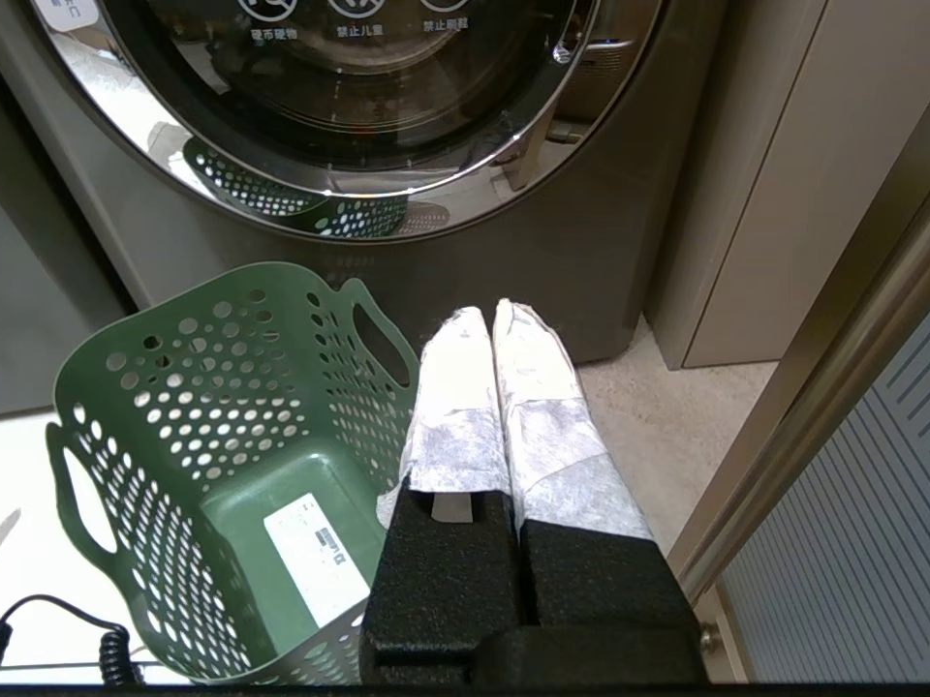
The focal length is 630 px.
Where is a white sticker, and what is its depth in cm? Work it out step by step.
Pixel: (317, 560)
Edges: (290, 574), (341, 545)
Size in pixels = √((341 - 290)² + (574 - 545)²) = 59 px
Real size ≈ 6.7 cm
Depth = focal length · real size / size in pixels = 630 · 6.7 / 59 = 71.5 cm
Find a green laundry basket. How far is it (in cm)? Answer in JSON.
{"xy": [235, 408], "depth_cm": 74.1}
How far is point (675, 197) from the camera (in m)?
0.746
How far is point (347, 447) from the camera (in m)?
0.805
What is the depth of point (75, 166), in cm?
61.4
